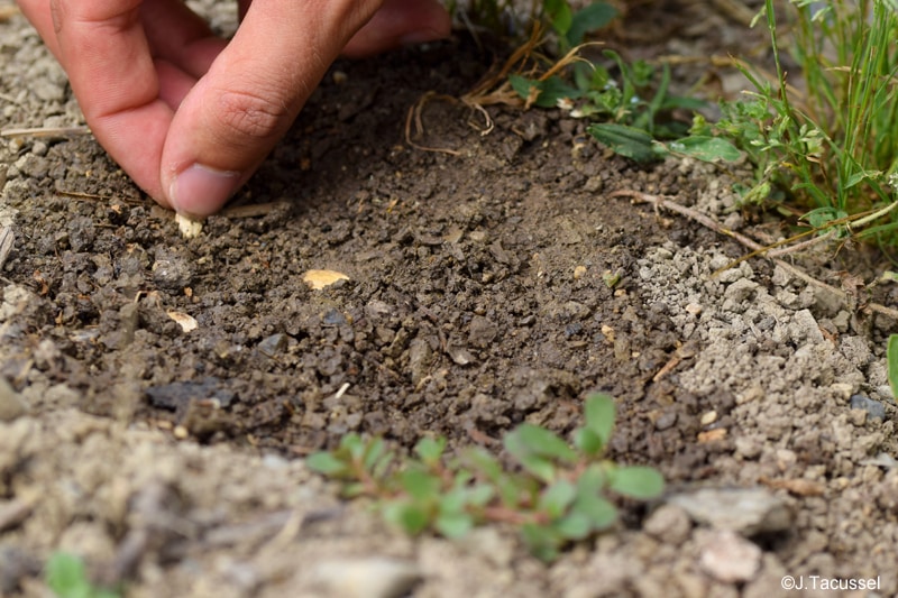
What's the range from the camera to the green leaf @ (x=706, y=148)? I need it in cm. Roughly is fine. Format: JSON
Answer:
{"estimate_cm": 35}
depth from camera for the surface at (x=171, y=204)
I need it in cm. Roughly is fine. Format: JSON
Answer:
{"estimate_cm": 35}
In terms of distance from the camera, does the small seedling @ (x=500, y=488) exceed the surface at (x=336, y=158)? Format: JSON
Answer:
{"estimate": false}
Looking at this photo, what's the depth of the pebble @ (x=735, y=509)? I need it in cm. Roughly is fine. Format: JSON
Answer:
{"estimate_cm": 28}
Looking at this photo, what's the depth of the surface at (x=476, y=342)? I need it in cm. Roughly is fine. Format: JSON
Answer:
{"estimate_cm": 33}
